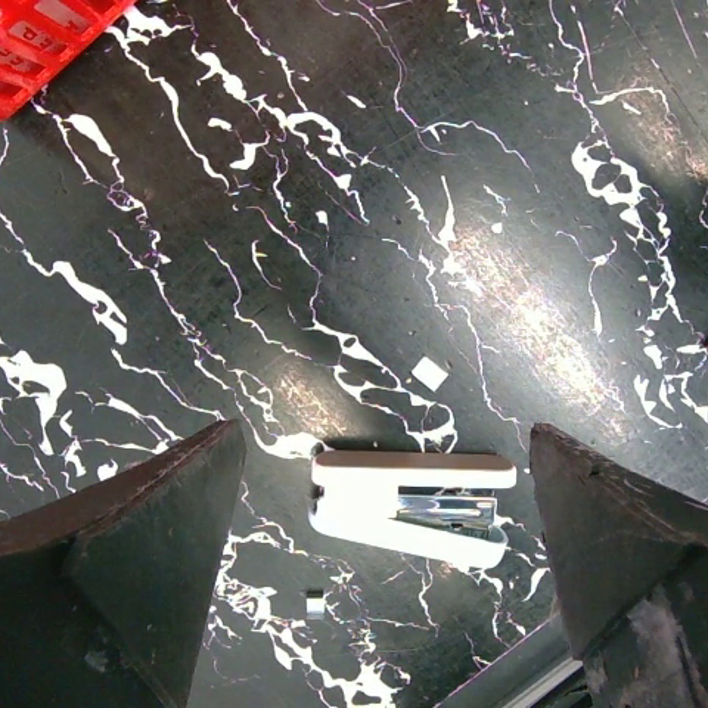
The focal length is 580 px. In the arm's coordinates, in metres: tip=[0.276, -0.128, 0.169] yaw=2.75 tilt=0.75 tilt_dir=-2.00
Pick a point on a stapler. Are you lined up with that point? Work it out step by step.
Stapler: at (425, 505)
Spot straight below the gripper: (373, 361)
Gap right in the image ≈ 0.027 m
Gap up in the image ≈ -0.071 m
Image right, in the arm's axes = (cos(yaw), sin(yaw)) = (cos(2.75), sin(2.75)) = (-0.924, 0.382)
Image up, in the arm's axes = (-sin(yaw), cos(yaw)) = (-0.382, -0.924)
Move = gap right · image right + gap up · image up = 0.027 · (-0.924, 0.382) + (-0.071) · (-0.382, -0.924) = (0.002, 0.076) m
New position = tip + move = (0.276, -0.128) + (0.002, 0.076) = (0.278, -0.052) m
Length of the move = √(0.002² + 0.076²) = 0.076 m
Lined up (within 0.02 m)? 0.076 ≥ 0.02, so no
